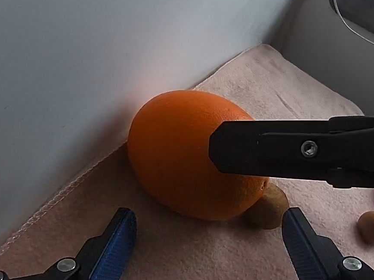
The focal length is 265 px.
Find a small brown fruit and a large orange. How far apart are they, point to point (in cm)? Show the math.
Small brown fruit: pixel (267, 205), depth ≈ 13.7 cm
Large orange: pixel (179, 167), depth ≈ 10.7 cm
Difference in the image plane ≈ 4.9 cm
Depth difference = 13.7 - 10.7 = 3.0 cm
Total distance = sqrt(difference in the image plane^2 + depth difference^2) = sqrt(4.9^2 + 3.0^2) = 5.7 cm
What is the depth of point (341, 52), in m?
0.46
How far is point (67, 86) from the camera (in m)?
0.08
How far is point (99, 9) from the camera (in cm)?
7.3
